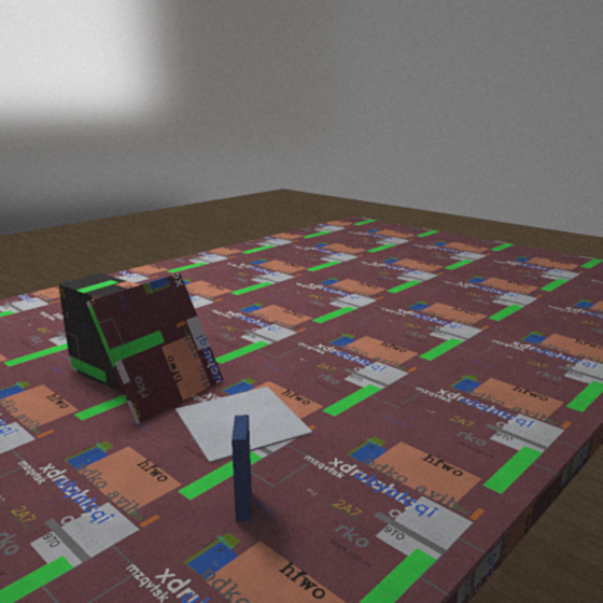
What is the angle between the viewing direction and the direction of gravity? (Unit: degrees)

about 70°

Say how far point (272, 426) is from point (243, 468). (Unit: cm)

about 14.2 centimeters

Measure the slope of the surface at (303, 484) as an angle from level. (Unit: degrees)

about 0°

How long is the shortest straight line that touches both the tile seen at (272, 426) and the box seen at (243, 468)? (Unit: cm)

about 5.0 centimeters

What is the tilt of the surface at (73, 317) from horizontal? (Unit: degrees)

about 90°

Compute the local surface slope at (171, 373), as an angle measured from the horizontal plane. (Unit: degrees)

about 62°

